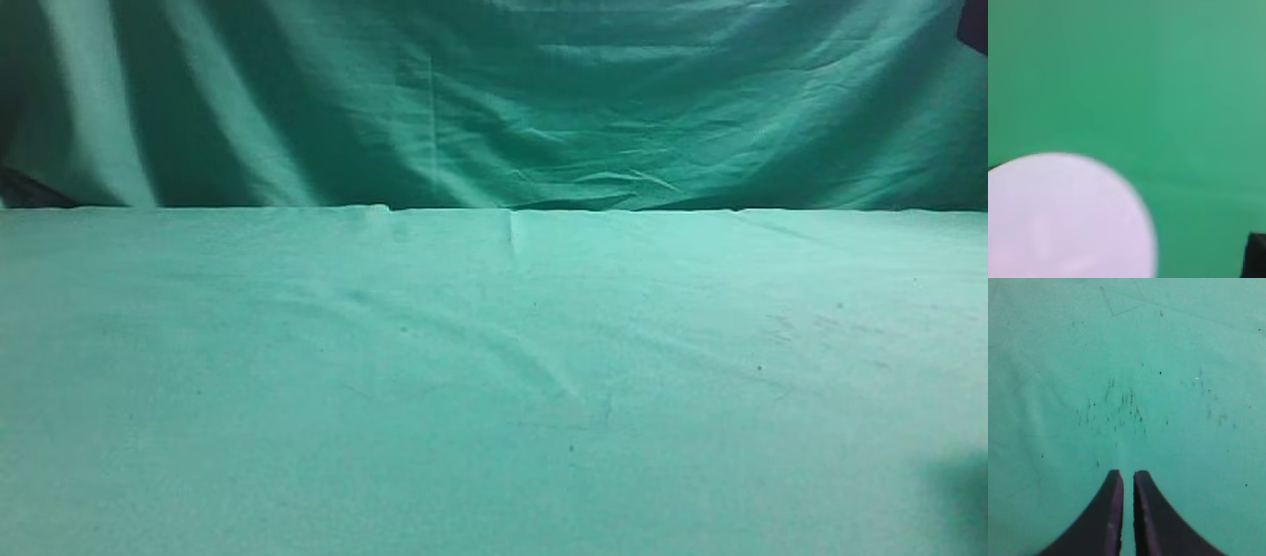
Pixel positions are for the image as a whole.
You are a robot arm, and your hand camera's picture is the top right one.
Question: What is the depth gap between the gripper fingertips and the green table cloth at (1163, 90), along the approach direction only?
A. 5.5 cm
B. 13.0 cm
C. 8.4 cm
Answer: B. 13.0 cm

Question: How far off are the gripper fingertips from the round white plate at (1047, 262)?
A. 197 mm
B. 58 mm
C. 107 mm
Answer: C. 107 mm

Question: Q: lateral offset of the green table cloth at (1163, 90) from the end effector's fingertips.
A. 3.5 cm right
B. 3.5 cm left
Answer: A. 3.5 cm right

